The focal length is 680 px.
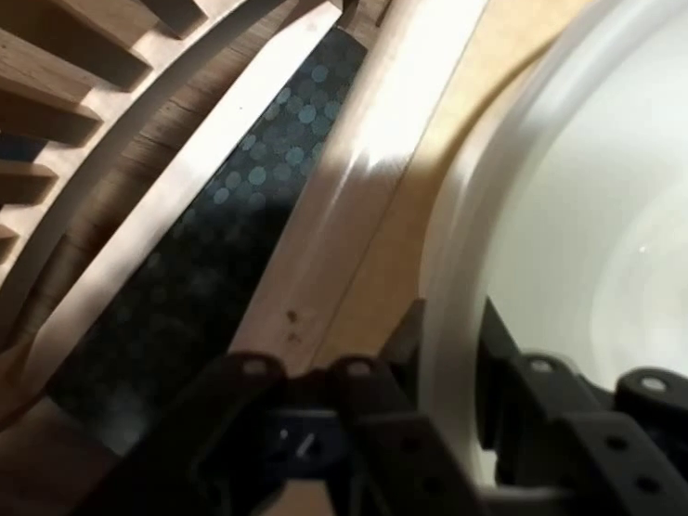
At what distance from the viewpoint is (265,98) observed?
0.531 m

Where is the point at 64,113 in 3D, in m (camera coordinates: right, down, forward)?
(-0.160, -0.083, 0.384)

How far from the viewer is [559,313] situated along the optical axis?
0.621ft

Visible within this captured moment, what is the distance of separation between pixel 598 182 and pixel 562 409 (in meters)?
0.084

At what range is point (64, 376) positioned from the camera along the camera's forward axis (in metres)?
0.558

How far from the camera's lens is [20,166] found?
0.399 meters

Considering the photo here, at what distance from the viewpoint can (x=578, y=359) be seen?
7.57 inches

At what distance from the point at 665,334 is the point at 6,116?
30.5 cm

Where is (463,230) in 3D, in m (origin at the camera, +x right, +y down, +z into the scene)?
(0.024, -0.006, 0.140)

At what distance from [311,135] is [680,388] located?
0.429 meters

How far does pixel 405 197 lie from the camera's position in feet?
0.743

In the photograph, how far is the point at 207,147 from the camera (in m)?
0.537

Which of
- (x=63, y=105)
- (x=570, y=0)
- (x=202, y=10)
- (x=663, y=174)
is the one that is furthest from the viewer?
(x=202, y=10)

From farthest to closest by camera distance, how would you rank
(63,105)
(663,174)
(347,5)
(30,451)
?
1. (30,451)
2. (347,5)
3. (63,105)
4. (663,174)

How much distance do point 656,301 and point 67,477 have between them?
1066mm

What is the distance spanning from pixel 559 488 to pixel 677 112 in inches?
4.35

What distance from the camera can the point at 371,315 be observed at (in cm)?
23.1

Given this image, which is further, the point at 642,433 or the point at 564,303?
the point at 564,303

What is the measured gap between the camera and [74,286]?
22.05 inches

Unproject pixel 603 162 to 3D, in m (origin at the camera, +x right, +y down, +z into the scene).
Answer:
(0.066, -0.024, 0.178)

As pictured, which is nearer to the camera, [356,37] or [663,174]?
[663,174]

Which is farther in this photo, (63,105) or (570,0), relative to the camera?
(63,105)

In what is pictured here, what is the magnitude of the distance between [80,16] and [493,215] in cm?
26.5
